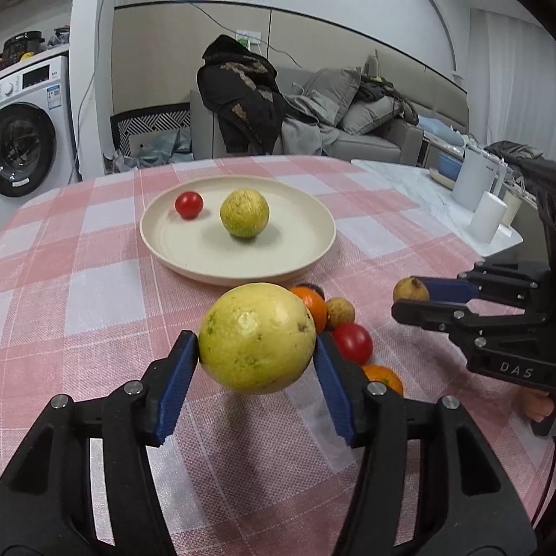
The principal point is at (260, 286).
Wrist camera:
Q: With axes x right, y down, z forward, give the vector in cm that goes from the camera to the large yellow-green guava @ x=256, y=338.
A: 0.0, 2.9, 10.5
